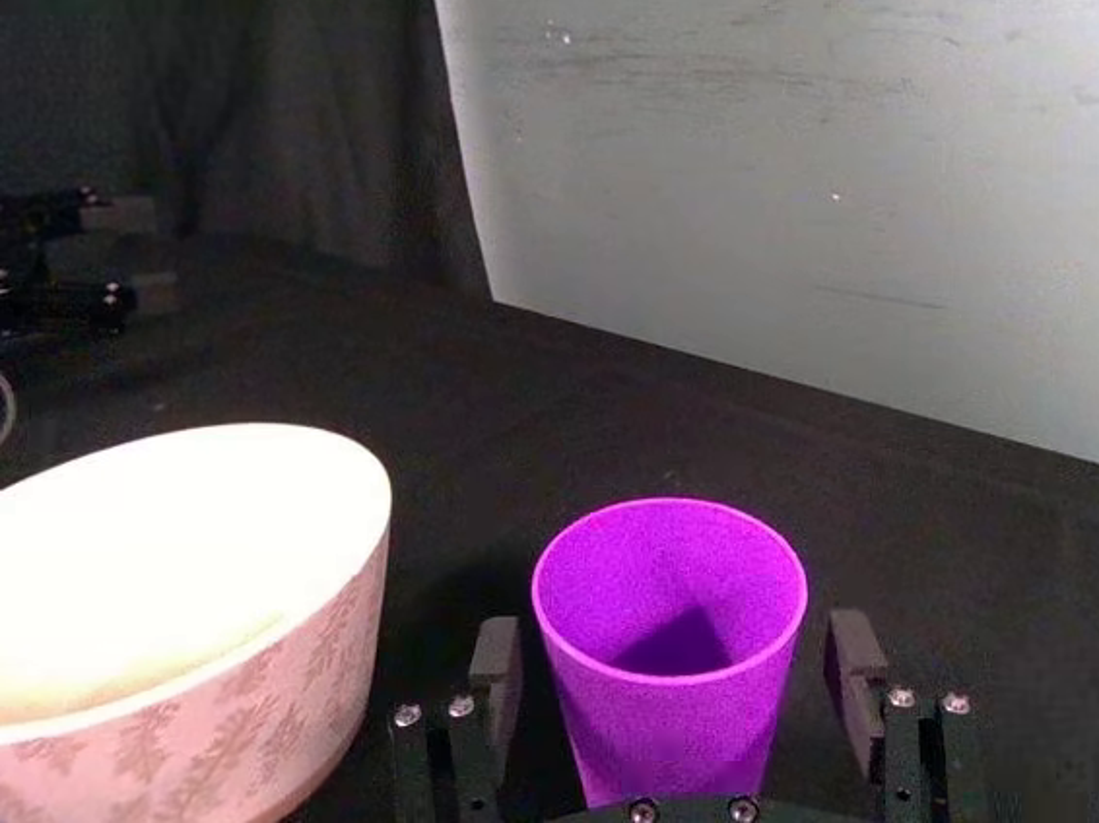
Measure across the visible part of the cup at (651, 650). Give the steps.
Actual span ≈ 5.4 cm
Opposite edges: (550, 660), (795, 636)
Apparent span = √((795 - 550)² + (660 - 636)²) = 246 px
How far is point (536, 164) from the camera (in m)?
0.931
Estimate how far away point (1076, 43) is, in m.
0.556
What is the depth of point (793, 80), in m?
0.695
